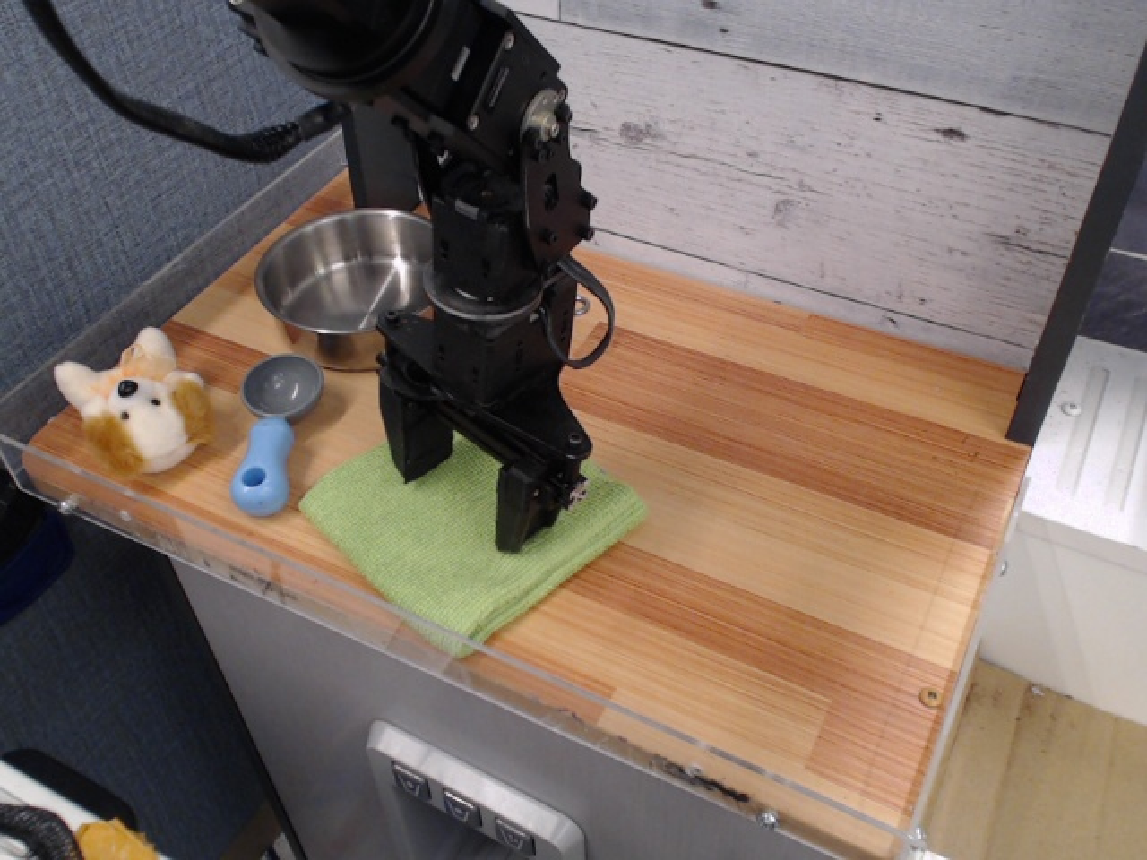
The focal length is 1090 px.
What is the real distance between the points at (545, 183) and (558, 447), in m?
0.094
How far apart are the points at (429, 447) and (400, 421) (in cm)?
2.7
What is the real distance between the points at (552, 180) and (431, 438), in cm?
14.4
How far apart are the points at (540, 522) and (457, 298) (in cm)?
10.8
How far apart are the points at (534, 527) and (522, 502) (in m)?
0.037
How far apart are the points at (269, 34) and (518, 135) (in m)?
0.076
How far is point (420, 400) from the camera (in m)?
0.421
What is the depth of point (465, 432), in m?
0.410
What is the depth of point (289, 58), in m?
0.250
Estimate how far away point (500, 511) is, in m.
0.402
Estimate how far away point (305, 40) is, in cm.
24.0
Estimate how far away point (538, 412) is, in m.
0.385
